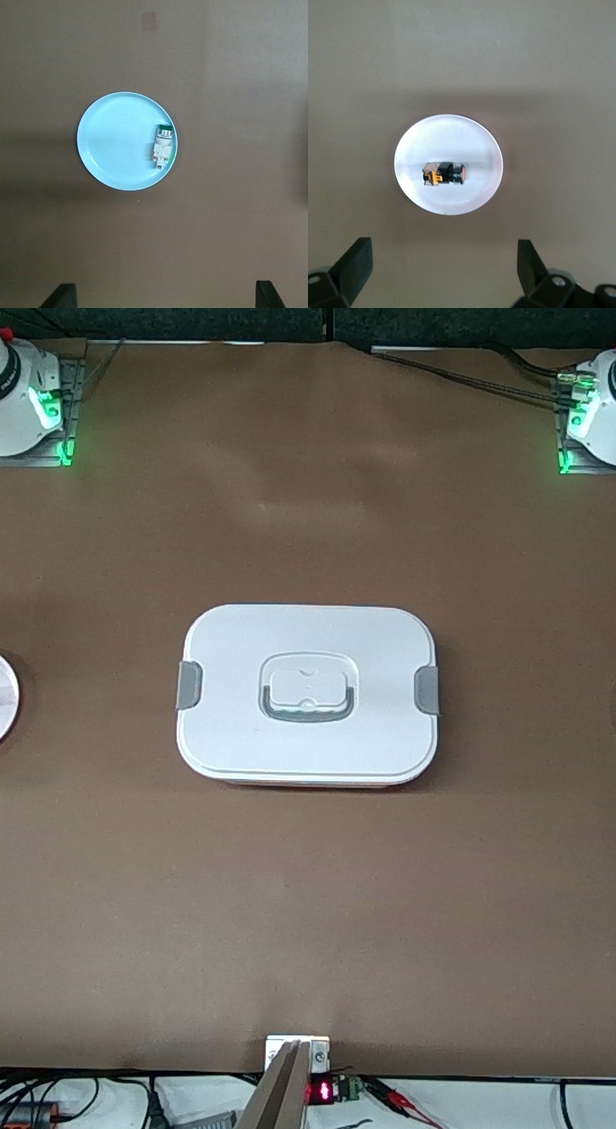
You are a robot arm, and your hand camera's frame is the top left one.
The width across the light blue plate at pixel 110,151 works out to 0.19 metres.
